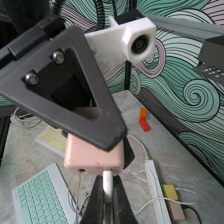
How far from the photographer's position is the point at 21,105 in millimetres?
76

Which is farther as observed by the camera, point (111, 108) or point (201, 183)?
point (201, 183)

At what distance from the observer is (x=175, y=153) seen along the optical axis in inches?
20.22

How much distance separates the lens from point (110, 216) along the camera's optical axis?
7.7 centimetres

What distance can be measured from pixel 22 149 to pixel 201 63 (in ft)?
2.249

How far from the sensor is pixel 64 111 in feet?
0.248

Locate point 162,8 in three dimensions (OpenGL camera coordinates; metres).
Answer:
(0.201, 0.387, -0.513)

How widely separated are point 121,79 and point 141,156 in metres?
0.518

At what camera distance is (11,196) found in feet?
1.323

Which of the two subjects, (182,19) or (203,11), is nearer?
(203,11)

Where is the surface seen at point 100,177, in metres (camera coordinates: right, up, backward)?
(-0.009, -0.044, -0.091)

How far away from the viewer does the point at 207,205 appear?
391 millimetres

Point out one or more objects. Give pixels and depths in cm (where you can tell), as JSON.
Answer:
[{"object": "pink charger block", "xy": [94, 155]}, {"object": "white cable plug", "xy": [107, 174]}, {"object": "yellow adapter", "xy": [170, 192], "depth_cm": 39.9}]

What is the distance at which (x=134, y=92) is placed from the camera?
859mm

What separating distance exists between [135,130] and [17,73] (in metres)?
0.556

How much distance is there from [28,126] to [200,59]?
28.80 inches

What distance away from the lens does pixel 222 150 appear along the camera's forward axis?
44.6 cm
